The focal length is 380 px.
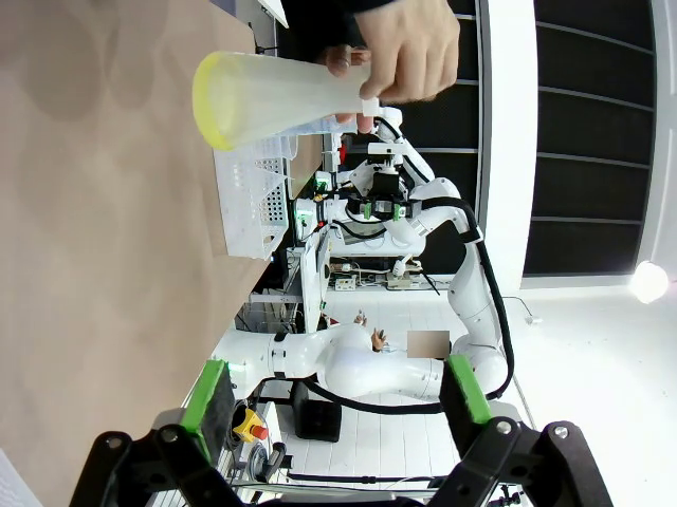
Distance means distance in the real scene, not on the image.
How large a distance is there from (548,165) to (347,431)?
12.833ft

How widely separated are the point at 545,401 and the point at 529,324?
1291 mm

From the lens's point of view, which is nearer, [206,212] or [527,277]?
[206,212]

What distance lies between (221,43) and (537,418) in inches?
142.81

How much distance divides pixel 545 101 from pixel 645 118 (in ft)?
5.73

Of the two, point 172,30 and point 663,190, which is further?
point 663,190

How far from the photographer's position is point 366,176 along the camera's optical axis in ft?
2.50

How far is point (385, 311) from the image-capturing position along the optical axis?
4.65 meters

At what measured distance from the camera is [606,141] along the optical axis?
157.71 inches

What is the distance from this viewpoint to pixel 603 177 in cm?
423.6

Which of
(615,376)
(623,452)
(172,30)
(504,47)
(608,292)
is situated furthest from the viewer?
(608,292)

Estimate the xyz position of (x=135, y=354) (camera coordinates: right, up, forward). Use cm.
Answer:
(-22.9, -10.7, 38.6)

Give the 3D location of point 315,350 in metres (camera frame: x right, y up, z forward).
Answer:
(-0.051, -0.214, 0.896)

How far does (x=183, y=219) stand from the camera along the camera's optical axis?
0.51 metres

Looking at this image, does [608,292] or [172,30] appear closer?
[172,30]

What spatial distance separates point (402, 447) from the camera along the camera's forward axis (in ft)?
9.42

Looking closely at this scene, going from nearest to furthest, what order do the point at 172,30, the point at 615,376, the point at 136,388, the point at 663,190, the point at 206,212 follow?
the point at 136,388, the point at 172,30, the point at 206,212, the point at 615,376, the point at 663,190

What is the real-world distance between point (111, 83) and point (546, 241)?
212.00 inches

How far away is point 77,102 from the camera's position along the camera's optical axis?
27.6 centimetres

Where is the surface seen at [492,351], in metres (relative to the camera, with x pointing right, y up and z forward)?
(0.361, -0.211, 0.826)

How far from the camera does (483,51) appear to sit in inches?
147.46

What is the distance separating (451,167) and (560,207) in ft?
5.33

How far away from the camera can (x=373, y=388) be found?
2.747ft
